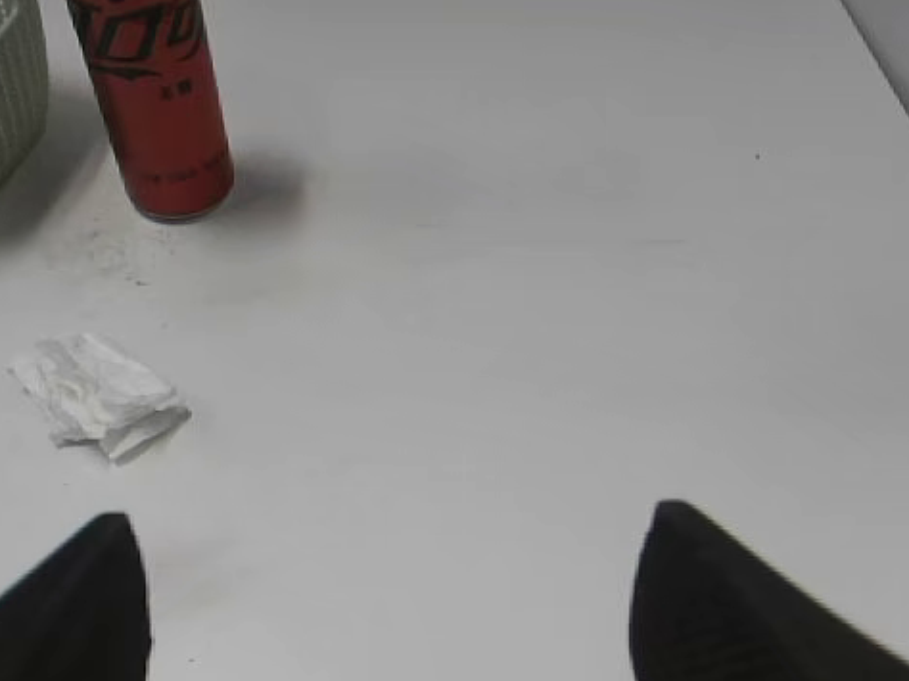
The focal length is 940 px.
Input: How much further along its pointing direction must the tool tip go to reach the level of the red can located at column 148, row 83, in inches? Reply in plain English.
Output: Along where the gripper points, the separation between its tips and the red can located at column 148, row 83 is 12.6 inches.
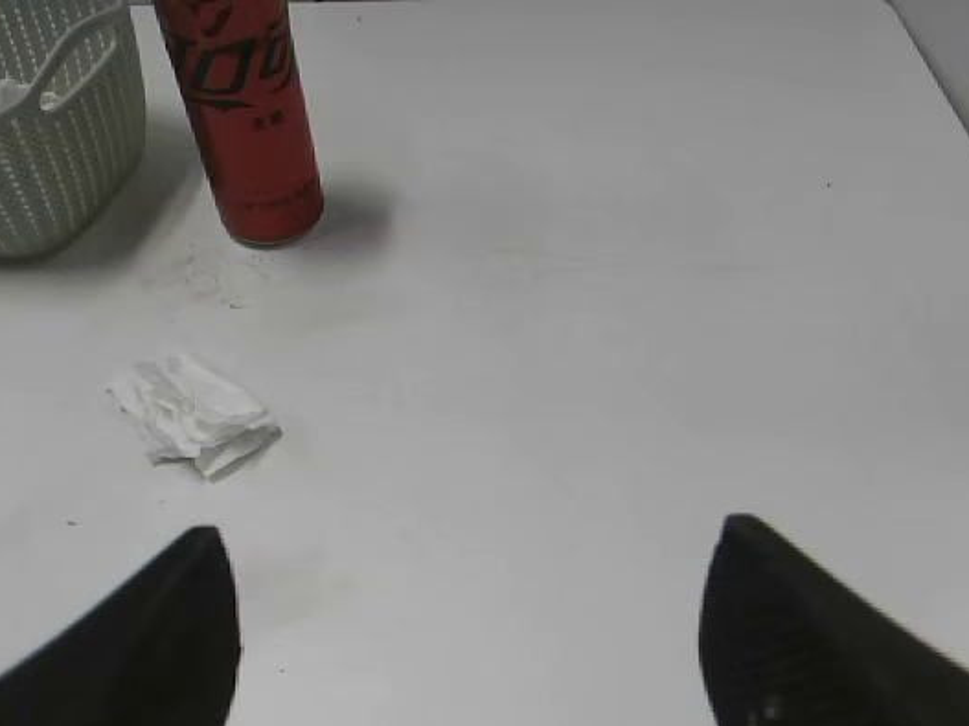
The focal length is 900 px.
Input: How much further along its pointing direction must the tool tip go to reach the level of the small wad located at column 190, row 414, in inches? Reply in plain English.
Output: Along where the gripper points, the separation between its tips and the small wad located at column 190, row 414 is 9.7 inches.
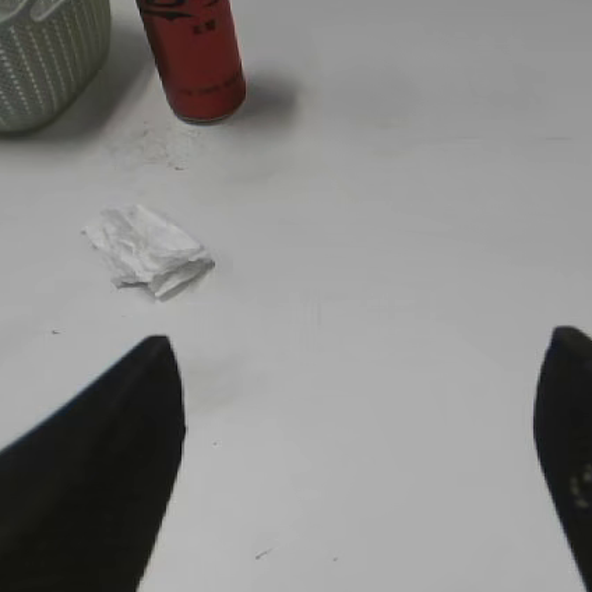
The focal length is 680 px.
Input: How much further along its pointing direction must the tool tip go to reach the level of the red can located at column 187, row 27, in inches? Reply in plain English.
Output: Along where the gripper points, the separation between its tips and the red can located at column 187, row 27 is 12.7 inches.
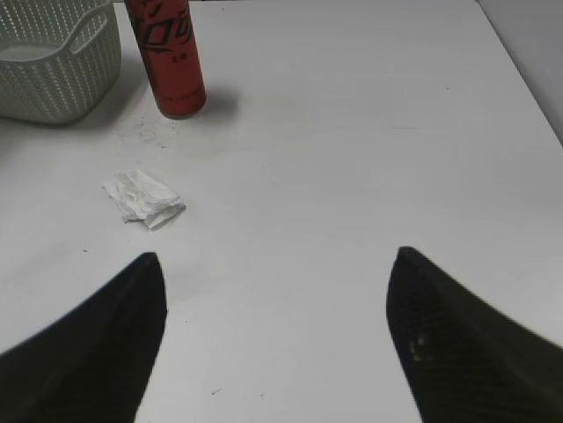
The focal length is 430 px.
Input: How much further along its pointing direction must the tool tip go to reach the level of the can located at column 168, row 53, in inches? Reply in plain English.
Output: Along where the gripper points, the separation between its tips and the can located at column 168, row 53 is 12.6 inches.
